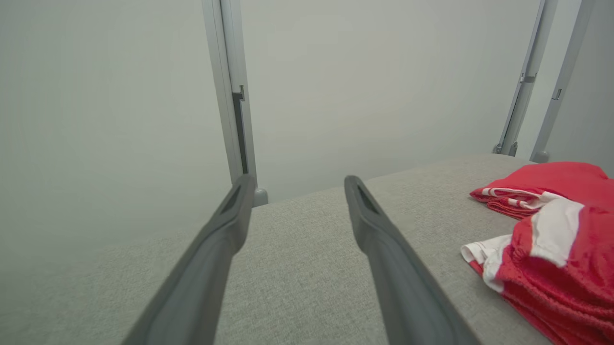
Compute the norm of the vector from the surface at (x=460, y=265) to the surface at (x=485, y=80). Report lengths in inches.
32.0 inches
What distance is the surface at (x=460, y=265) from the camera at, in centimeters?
21.2 centimeters
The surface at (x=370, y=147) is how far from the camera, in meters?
0.700 meters
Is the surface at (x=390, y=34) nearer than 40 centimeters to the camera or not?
no
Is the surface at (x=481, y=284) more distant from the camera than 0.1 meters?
yes
